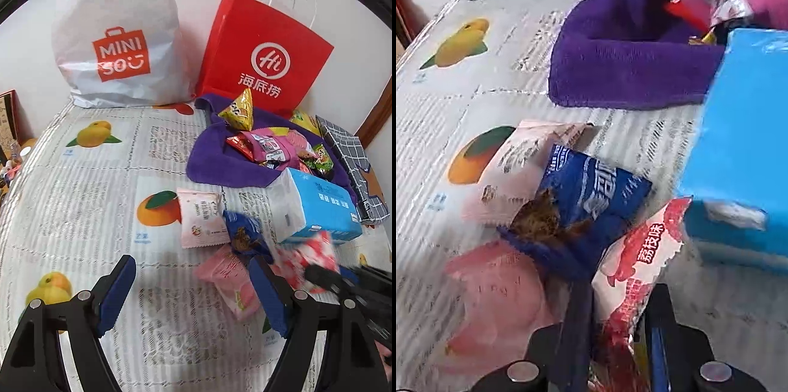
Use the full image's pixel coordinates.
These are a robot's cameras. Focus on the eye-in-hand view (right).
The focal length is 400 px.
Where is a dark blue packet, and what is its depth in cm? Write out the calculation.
Location: (588, 207)
Edges: (538, 265), (606, 164)
Size in pixels = sqrt((606 - 538)**2 + (265 - 164)**2) = 122 px
Physical size ~ 5.7 cm
Distance from the camera = focal length * physical size / size in pixels = 400 * 5.7 / 122 = 18.7 cm
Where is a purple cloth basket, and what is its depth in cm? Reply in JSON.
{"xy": [611, 65], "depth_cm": 20.7}
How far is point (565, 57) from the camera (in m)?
0.224
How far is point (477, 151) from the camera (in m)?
0.247
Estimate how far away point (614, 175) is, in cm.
18.7
